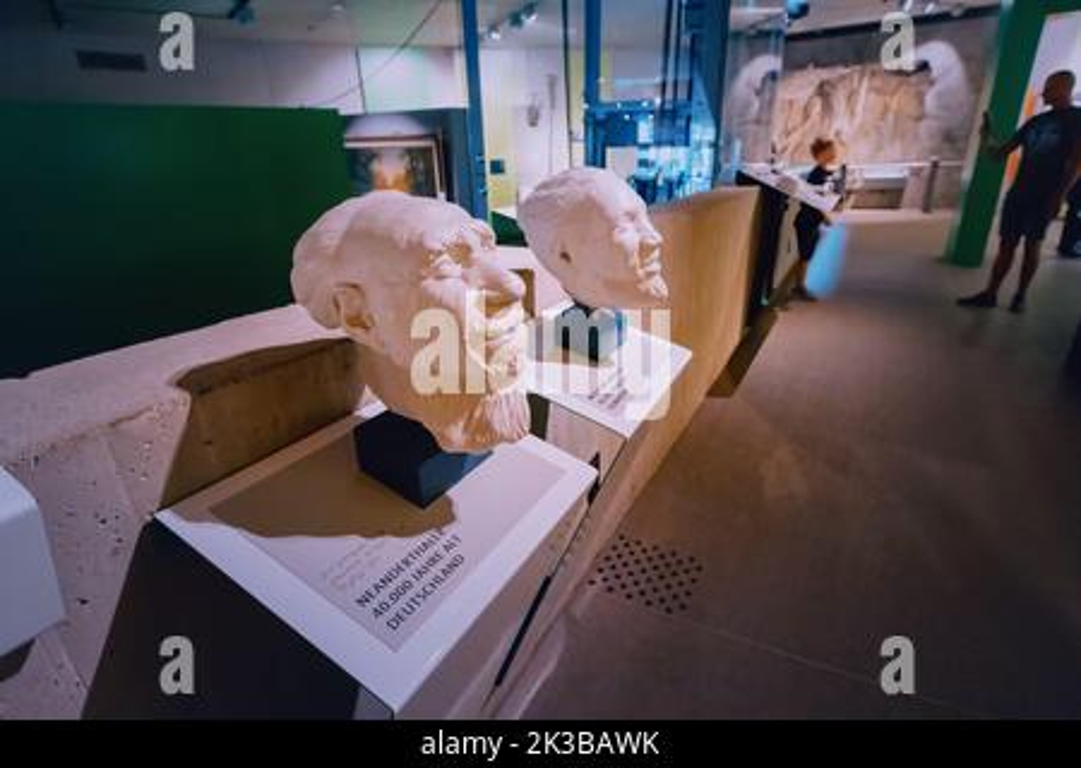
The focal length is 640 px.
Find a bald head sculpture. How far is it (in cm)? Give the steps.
Pixel: (596, 238)
Opposite edges: (541, 183), (659, 306)
Apparent size = sqrt((659 - 541)^2 + (306 - 183)^2) = 170 px
Physical size: about 24.5 cm
Distance = focal length * physical size / apparent size = 640 * 24.5 / 170 = 92.2 cm
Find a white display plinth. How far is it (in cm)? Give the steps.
Pixel: (395, 560)
Opposite edges: (159, 517), (539, 579)
Apparent size = sqrt((539 - 159)^2 + (579 - 517)^2) = 385 px
Physical size: about 39.5 cm
Distance = focal length * physical size / apparent size = 640 * 39.5 / 385 = 65.7 cm
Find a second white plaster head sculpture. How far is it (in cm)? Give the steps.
Pixel: (399, 289)
Opposite edges: (339, 205), (520, 438)
Apparent size = sqrt((520 - 339)^2 + (438 - 205)^2) = 295 px
Physical size: about 30.3 cm
Distance = focal length * physical size / apparent size = 640 * 30.3 / 295 = 65.7 cm
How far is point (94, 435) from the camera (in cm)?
61.4
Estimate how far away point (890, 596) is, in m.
1.180
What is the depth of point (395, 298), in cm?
64.3
